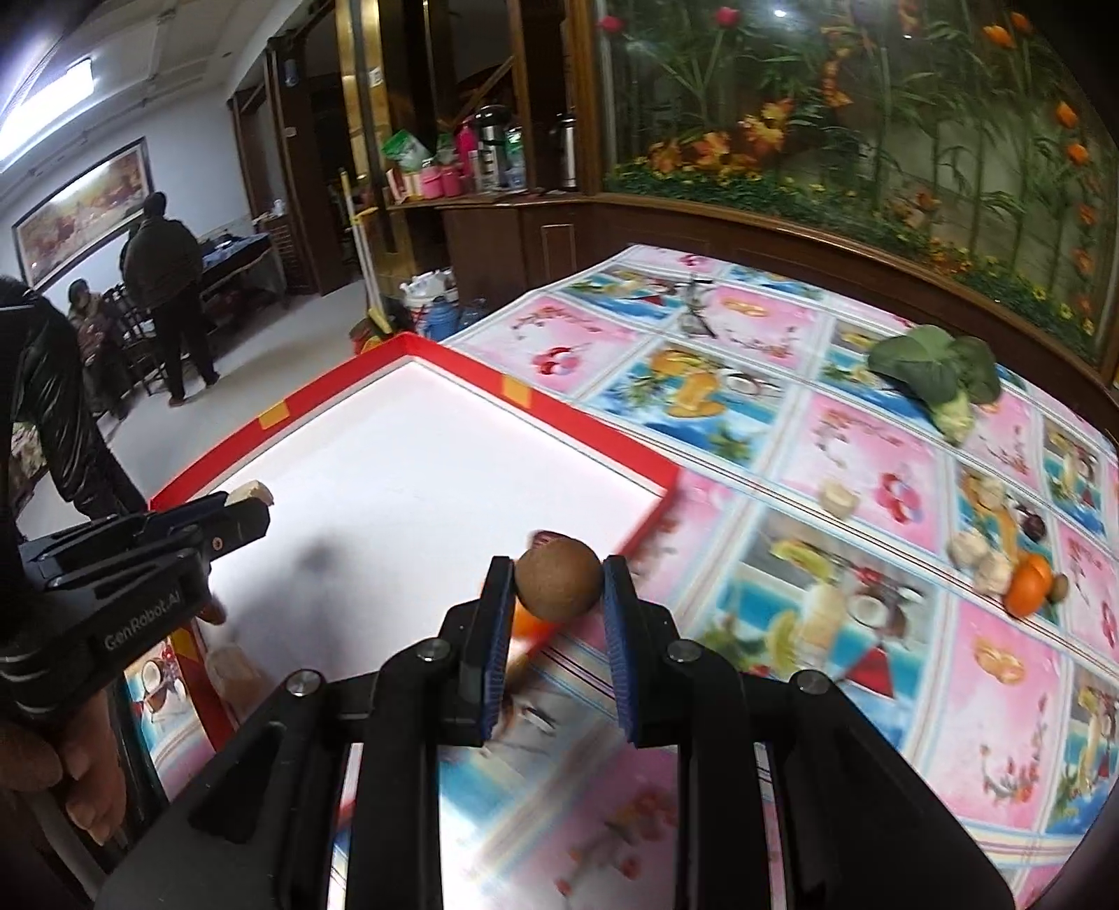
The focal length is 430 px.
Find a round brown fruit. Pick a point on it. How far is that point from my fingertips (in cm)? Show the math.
Where the fingertips would meet: pixel (558, 580), depth ~ 12.9 cm
Round brown fruit: pixel (557, 576), depth ~ 10.8 cm
Forward = object depth - fingertip depth = 10.8 - 12.9 = -2.1 cm
Right of the fingertips ~ 0.0 cm
Down from the fingertips ~ -0.7 cm
Total distance = sqrt(forward**2 + right**2 + down**2) = sqrt((-2.1)**2 + 0.0**2 + (-0.7)**2) = 2.2 cm
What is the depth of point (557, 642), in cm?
17.6
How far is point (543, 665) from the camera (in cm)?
16.9
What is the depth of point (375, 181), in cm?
158.3
